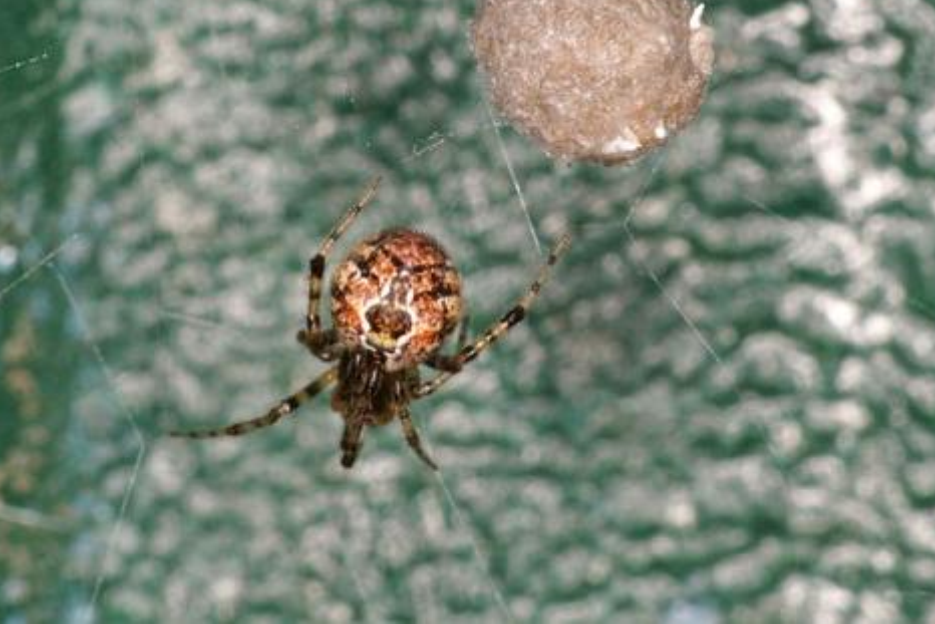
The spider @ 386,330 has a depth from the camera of 10 cm.
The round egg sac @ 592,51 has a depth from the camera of 9 cm.
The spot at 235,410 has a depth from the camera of 10 cm.
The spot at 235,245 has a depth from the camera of 10 cm.
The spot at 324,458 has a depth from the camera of 10 cm.
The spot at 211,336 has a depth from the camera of 10 cm.
